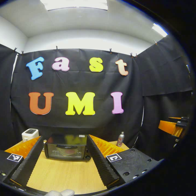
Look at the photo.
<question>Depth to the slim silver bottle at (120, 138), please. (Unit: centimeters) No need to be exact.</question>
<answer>71 cm</answer>
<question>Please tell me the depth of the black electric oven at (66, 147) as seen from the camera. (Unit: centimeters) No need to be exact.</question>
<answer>42 cm</answer>
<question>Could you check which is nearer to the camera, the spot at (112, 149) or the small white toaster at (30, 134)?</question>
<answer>the spot at (112, 149)</answer>
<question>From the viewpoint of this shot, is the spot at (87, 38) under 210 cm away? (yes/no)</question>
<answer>yes</answer>
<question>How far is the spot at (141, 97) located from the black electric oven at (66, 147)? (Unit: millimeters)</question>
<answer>1068 mm</answer>
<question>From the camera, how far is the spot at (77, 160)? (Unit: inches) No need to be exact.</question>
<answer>18 in</answer>
